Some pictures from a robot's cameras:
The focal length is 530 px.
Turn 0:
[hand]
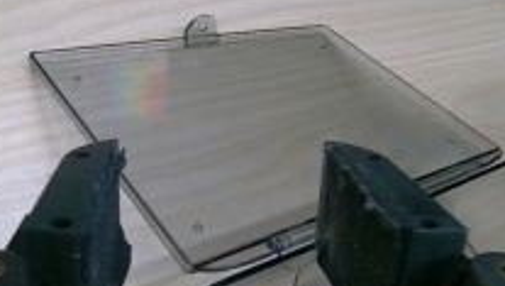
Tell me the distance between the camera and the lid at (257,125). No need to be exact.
Around 26 cm
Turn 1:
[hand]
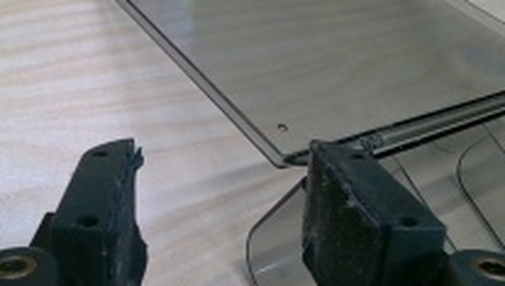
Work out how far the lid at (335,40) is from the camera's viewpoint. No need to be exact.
Around 26 cm
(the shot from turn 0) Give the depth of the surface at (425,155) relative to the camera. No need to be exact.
Around 25 cm
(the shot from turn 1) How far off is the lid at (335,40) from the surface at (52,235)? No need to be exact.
Around 21 cm
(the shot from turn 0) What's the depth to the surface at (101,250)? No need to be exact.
Around 8 cm
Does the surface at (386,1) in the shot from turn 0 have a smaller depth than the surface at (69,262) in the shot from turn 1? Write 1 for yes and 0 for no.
0
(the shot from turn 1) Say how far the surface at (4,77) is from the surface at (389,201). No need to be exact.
Around 14 cm
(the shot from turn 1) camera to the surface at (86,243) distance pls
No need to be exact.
Around 8 cm
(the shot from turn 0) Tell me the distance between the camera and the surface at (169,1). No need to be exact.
Around 28 cm
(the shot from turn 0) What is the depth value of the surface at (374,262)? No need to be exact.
Around 7 cm
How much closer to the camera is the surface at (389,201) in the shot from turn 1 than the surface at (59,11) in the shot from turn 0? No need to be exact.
15 cm
